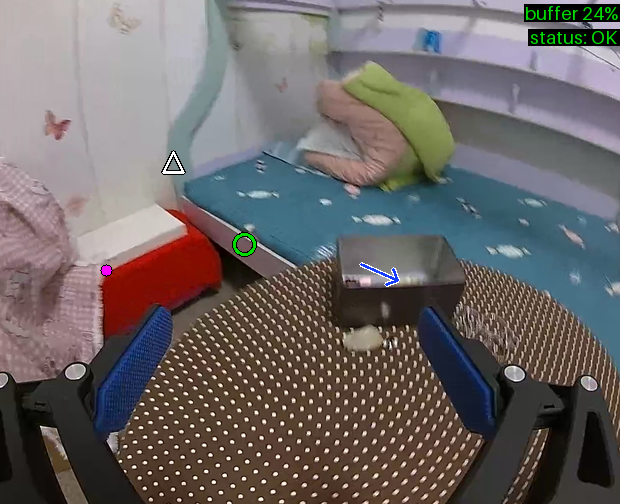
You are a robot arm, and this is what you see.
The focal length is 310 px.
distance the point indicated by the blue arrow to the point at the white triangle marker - 131.1 centimetres.
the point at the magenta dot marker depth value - 96.1 centimetres.
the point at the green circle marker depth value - 111.3 centimetres.
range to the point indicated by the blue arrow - 31.4 centimetres.
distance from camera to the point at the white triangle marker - 130.7 centimetres.
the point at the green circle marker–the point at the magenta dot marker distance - 53.9 centimetres.
